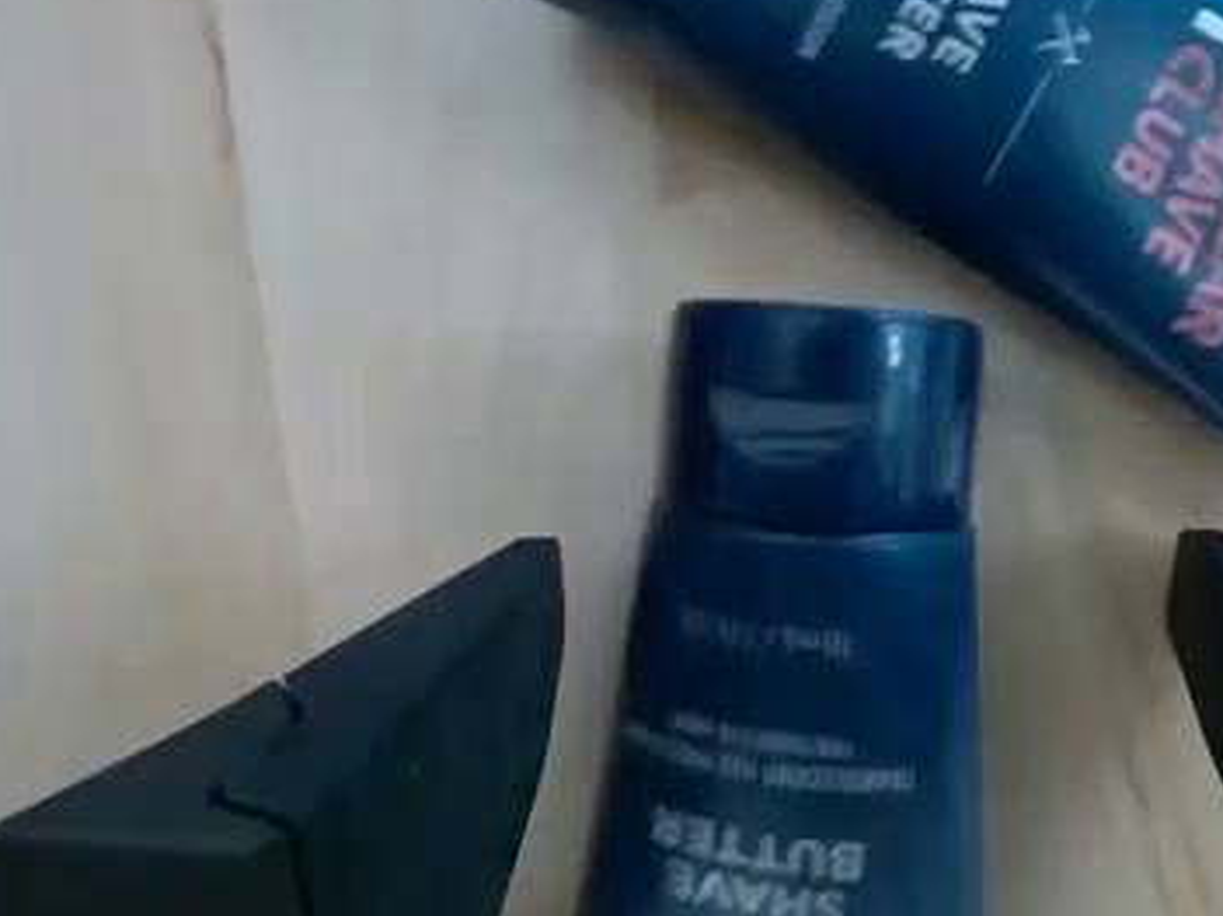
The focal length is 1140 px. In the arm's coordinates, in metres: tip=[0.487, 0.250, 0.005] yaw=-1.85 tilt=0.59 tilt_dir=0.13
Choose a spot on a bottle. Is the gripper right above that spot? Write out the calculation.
Bottle: pixel (785, 865)
Spot straight below the gripper: (890, 572)
Offset right in the picture: about -0.005 m
Offset up in the picture: about -0.022 m
Picture right, in the arm's axes = (cos(yaw), sin(yaw)) = (cos(-1.85), sin(-1.85)) = (-0.276, -0.961)
Picture up, in the arm's axes = (-sin(yaw), cos(yaw)) = (0.961, -0.276)
Move = offset right * picture right + offset up * picture up = -0.005 * (-0.276, -0.961) + (-0.022) * (0.961, -0.276) = (-0.020, 0.011) m
Goal = tip + move = (0.487, 0.250) + (-0.020, 0.011) = (0.467, 0.261) m
Length of the move = sqrt((-0.020)^2 + 0.011^2) = 0.023 m
Lined up (within 0.02 m)? 0.023 >= 0.02, so no
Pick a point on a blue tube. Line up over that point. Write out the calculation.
Blue tube: pixel (1203, 165)
Spot straight below the gripper: (890, 572)
Offset right in the picture: about 0.029 m
Offset up in the picture: about 0.035 m
Picture right, in the arm's axes = (cos(yaw), sin(yaw)) = (cos(-1.85), sin(-1.85)) = (-0.276, -0.961)
Picture up, in the arm's axes = (-sin(yaw), cos(yaw)) = (0.961, -0.276)
Move = offset right * picture right + offset up * picture up = 0.029 * (-0.276, -0.961) + 0.035 * (0.961, -0.276) = (0.026, -0.038) m
Goal = tip + move = (0.487, 0.250) + (0.026, -0.038) = (0.513, 0.212) m
Length of the move = sqrt(0.026^2 + (-0.038)^2) = 0.046 m
Lined up to begin with (within 0.02 m)? 0.046 >= 0.02, so no
